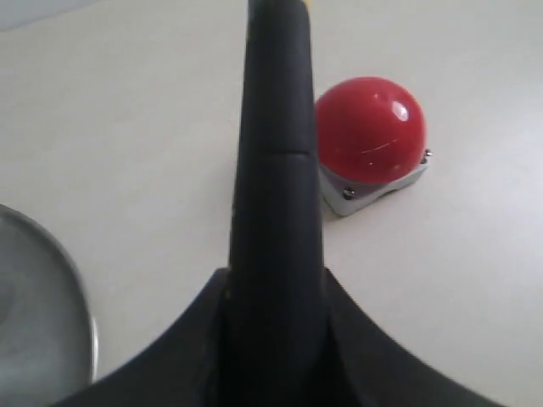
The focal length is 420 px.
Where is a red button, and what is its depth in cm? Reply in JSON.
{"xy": [369, 127], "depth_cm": 29.4}
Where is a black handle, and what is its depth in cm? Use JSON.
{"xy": [276, 170], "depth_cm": 9.4}
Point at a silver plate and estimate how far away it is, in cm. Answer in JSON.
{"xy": [42, 322], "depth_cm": 26.9}
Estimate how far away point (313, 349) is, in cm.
7.6
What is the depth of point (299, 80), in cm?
10.7
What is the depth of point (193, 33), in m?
0.43
